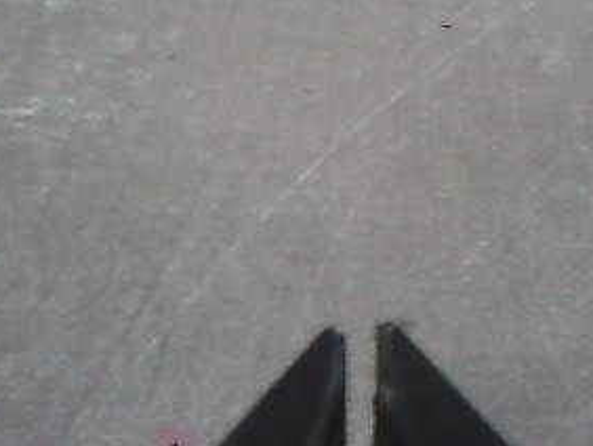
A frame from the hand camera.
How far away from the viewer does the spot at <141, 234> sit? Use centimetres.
32.6 centimetres
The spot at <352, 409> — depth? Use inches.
10.6 inches
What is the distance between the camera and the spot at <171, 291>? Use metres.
0.306 metres
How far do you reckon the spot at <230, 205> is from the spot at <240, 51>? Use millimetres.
112 millimetres
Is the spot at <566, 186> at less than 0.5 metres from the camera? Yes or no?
yes
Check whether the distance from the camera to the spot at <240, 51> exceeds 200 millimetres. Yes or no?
yes
